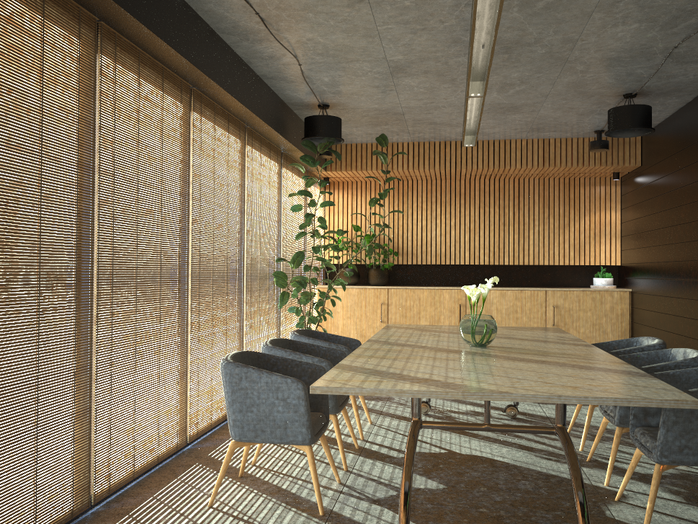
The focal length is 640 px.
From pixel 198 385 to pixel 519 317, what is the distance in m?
5.92

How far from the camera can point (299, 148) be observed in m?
8.25

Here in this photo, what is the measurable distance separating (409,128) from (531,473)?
211 inches

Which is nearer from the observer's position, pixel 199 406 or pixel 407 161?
pixel 199 406

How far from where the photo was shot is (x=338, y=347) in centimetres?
573

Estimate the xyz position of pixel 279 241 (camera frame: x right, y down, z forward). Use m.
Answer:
(-0.90, -0.26, 8.21)

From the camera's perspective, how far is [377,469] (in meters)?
4.86

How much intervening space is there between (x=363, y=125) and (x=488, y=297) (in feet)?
11.2

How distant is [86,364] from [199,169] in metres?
2.28

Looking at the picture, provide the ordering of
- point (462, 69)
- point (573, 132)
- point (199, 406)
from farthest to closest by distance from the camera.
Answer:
point (573, 132) → point (462, 69) → point (199, 406)

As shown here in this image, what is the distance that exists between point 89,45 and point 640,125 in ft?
18.3

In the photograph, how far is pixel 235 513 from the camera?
396cm

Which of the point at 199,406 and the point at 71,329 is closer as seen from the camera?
the point at 71,329

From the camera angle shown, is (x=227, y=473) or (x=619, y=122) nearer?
(x=227, y=473)

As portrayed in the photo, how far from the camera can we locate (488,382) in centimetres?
335

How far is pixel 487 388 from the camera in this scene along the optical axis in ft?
10.4

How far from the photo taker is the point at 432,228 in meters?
10.8

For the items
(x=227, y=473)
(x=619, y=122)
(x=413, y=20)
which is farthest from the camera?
(x=619, y=122)

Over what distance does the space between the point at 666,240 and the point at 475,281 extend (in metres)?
3.39

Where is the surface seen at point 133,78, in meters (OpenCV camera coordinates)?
(-1.50, -1.28, 4.44)

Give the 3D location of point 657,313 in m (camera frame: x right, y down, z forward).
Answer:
(4.09, 0.69, 8.50)

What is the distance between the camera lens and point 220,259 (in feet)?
20.2

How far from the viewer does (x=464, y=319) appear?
495 cm
